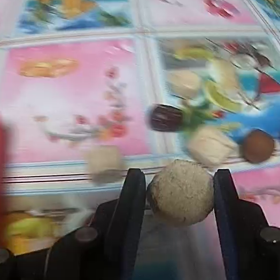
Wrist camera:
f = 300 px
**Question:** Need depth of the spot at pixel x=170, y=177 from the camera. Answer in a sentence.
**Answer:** It's roughly 118mm from the lens.

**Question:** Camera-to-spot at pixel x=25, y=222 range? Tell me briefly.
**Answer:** Maybe 175mm.

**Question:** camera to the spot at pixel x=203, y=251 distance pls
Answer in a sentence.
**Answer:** It's about 168mm away.

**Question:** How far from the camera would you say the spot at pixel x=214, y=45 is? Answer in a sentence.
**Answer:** The depth is 275mm.

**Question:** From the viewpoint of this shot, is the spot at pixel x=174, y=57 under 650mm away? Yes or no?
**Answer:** Yes

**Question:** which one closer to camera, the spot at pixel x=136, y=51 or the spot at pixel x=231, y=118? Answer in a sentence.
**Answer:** The spot at pixel x=231, y=118 is nearer the lens.

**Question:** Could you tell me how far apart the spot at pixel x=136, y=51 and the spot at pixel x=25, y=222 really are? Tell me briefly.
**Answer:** approx 174mm

